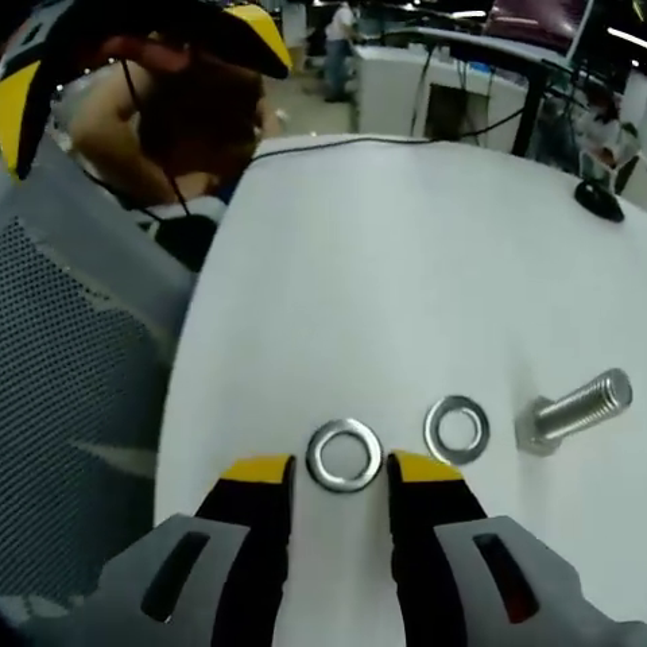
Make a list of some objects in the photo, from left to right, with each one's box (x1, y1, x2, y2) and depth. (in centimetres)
metal washer: [306, 419, 383, 493], 13.1 cm
metal washer: [423, 395, 489, 466], 12.4 cm

